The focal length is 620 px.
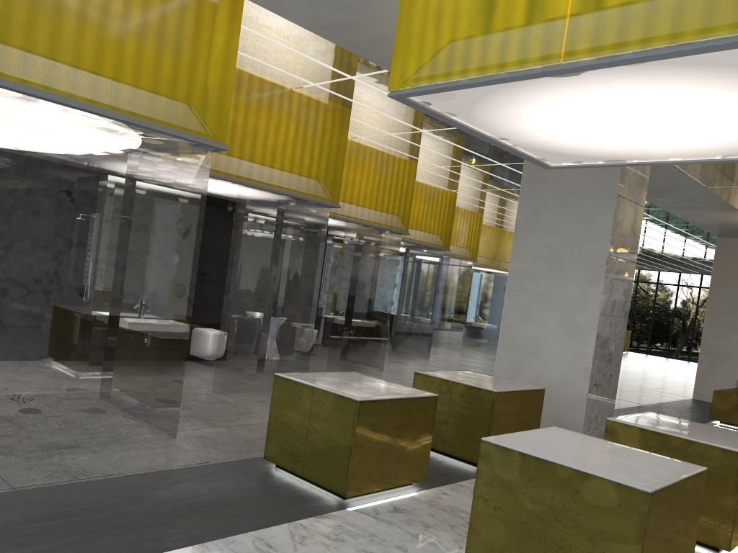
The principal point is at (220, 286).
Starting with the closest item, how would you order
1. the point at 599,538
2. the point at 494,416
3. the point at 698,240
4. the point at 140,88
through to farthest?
the point at 599,538 < the point at 140,88 < the point at 494,416 < the point at 698,240

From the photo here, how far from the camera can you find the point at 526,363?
11.1 meters

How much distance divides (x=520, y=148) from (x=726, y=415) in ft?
42.9

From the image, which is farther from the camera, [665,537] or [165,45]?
[165,45]

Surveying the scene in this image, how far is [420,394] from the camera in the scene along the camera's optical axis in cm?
722

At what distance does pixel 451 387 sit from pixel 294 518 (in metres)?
3.95

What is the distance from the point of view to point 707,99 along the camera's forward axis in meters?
4.82

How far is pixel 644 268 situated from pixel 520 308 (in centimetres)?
3903

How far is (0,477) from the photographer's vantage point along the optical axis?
20.0ft

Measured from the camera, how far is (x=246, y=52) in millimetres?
10135

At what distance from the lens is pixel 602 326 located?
34.0 feet

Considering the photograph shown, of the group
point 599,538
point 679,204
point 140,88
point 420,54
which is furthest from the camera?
point 679,204

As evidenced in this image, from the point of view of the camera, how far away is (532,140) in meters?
6.70

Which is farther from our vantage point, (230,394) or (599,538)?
(230,394)

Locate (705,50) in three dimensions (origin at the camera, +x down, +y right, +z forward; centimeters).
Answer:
(-151, 311, 393)

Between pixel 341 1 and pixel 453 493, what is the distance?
5814mm

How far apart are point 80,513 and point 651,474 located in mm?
4765

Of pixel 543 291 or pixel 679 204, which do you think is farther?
pixel 679 204

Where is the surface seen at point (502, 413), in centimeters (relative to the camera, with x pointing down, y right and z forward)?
(177, 391, 852)

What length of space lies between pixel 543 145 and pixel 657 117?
4.85ft

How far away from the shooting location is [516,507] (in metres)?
5.13

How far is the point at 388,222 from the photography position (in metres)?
16.5

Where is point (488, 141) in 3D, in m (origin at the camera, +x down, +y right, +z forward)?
(-1.62, 3.02, 6.89)
